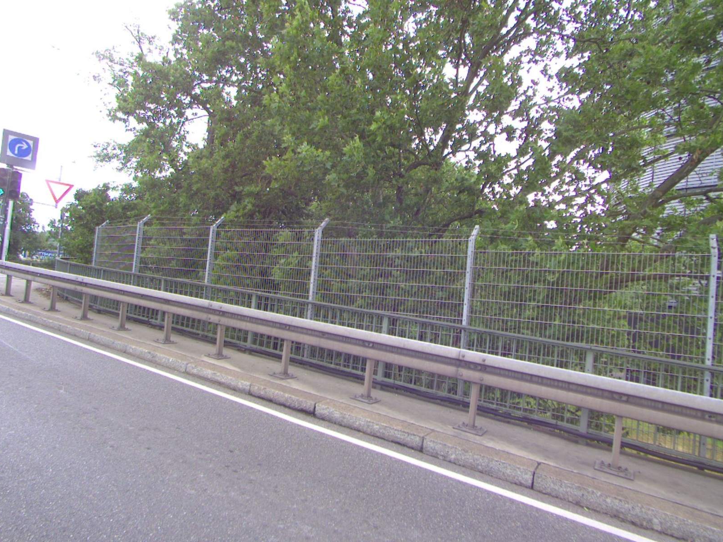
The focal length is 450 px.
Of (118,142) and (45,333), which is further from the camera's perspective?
(118,142)

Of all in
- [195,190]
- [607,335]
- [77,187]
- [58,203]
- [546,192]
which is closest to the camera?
[607,335]

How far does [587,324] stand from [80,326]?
8.33m

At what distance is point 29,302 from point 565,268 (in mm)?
11271

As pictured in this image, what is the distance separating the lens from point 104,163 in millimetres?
20515

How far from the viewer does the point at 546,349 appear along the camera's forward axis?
5.66 m

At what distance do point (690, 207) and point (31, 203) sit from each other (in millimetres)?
52702

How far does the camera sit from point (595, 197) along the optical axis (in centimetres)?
717

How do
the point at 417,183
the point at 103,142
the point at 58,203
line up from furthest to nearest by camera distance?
the point at 103,142 > the point at 58,203 > the point at 417,183

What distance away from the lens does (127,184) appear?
1871 centimetres

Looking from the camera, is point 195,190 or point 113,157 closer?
point 195,190

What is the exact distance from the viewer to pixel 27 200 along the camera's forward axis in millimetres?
44419

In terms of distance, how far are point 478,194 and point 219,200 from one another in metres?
8.37

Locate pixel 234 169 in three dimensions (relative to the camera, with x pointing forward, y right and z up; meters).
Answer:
(12.19, -3.43, 2.64)

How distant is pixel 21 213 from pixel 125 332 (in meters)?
45.2

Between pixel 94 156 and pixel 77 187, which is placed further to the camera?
pixel 94 156

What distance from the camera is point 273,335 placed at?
6049 millimetres

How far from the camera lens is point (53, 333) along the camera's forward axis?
789cm

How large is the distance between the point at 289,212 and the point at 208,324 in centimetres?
1134

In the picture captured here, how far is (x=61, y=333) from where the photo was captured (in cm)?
791

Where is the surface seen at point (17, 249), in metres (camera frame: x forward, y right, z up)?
(43.42, -33.17, 1.99)

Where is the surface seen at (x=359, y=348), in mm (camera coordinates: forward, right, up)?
(5350, -27, -892)

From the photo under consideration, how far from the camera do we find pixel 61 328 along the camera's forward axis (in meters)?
8.04
